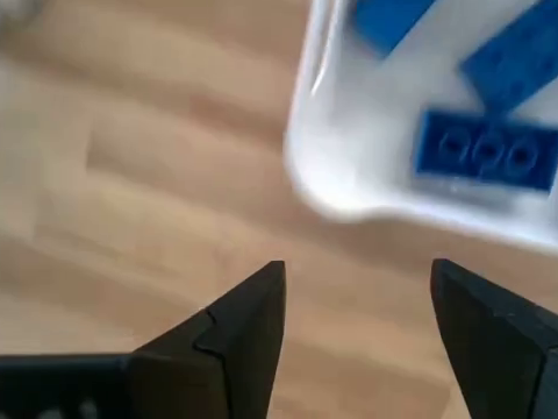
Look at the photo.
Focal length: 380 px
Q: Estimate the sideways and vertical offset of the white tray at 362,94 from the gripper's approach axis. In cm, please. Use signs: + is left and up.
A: [-0.8, 4.3]
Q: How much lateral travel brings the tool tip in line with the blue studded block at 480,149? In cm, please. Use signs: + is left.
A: -6.0
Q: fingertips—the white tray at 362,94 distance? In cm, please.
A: 12.0
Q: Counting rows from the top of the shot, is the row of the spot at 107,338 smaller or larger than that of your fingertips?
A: larger
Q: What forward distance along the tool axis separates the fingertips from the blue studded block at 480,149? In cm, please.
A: 7.6
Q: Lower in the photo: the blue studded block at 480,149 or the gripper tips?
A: the gripper tips
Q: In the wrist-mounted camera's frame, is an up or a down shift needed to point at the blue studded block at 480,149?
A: up
